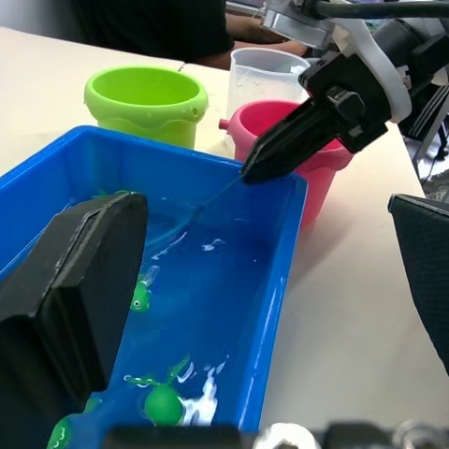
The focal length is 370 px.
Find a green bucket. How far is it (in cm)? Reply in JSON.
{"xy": [166, 95], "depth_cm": 38.0}
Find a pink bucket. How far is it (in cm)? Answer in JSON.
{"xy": [254, 117], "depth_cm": 32.5}
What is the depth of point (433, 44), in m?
0.200
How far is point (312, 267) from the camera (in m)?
0.304
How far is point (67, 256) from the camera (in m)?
0.061
